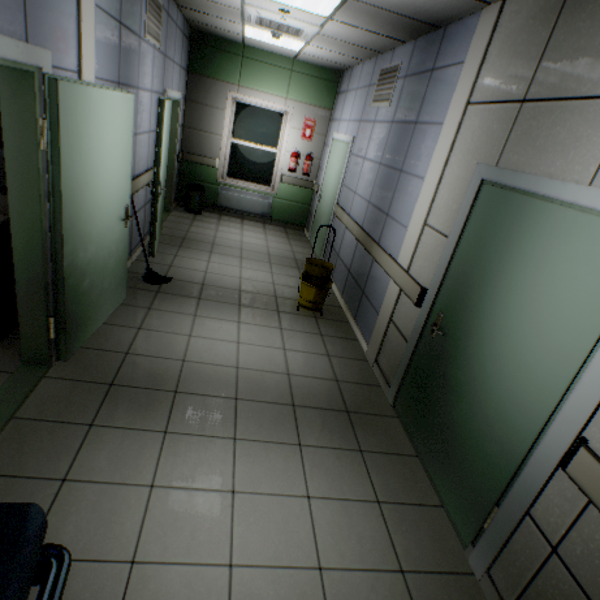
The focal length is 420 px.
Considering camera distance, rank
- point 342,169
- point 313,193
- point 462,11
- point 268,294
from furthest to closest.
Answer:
point 313,193, point 342,169, point 268,294, point 462,11

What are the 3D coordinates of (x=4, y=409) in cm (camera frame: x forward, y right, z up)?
(275, -200, -75)

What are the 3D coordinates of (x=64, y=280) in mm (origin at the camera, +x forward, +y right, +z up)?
(3129, -1754, 129)

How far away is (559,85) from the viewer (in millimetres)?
2612

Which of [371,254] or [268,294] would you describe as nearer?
[371,254]

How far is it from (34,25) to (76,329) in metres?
2.06

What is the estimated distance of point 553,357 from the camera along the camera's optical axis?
7.15 ft

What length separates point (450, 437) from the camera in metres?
2.90

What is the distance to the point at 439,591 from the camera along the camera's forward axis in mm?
2220

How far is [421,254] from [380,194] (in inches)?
64.9

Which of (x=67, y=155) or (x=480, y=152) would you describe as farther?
(x=480, y=152)

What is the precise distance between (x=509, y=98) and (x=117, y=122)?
308 cm

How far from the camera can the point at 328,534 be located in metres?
2.42

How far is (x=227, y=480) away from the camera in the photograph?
2.63m

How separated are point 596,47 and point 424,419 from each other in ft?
8.37

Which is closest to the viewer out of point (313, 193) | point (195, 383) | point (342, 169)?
point (195, 383)

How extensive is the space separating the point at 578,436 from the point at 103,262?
3.80 meters

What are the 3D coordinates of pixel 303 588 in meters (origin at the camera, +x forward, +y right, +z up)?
(2.07, 0.02, -1.54)

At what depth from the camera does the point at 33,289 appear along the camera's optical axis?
3045 millimetres

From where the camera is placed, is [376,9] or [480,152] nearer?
[480,152]

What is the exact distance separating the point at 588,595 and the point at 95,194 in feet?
13.2

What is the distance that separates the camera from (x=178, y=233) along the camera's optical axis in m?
7.62

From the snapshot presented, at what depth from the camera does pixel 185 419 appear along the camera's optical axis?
122 inches
